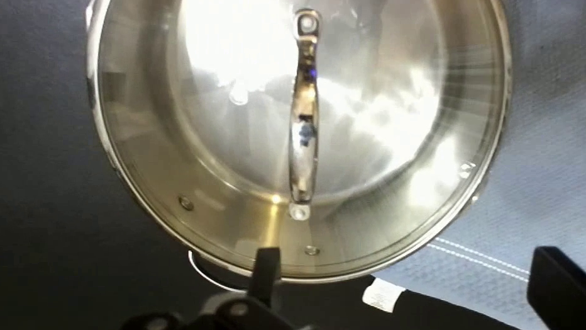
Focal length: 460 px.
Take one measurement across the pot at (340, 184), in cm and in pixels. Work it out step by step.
Actual span: about 24.2 cm
Opposite edges: (100, 138), (498, 138)
Apparent span = 498 - 100 = 398 px
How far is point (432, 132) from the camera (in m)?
0.382
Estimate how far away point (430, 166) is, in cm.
36.6
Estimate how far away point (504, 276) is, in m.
0.470
